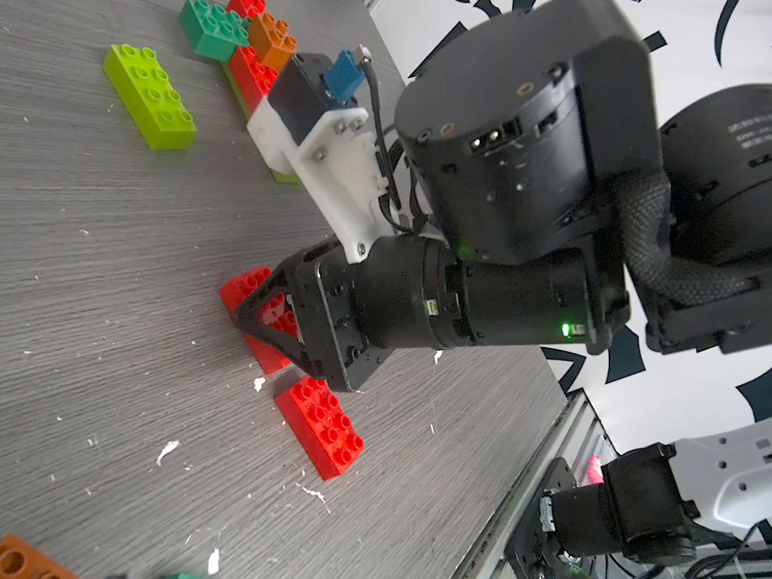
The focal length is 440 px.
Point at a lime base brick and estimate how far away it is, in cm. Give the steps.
Location: (149, 95)
Edge pixels: (127, 109), (170, 83)
Apparent span = sqrt((170 - 127)**2 + (109 - 83)**2) = 50 px
Physical span ~ 3.6 cm
Distance = focal length * physical span / apparent span = 440 * 3.6 / 50 = 31.7 cm
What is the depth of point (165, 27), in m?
0.376
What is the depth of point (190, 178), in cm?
32.6
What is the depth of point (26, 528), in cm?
18.5
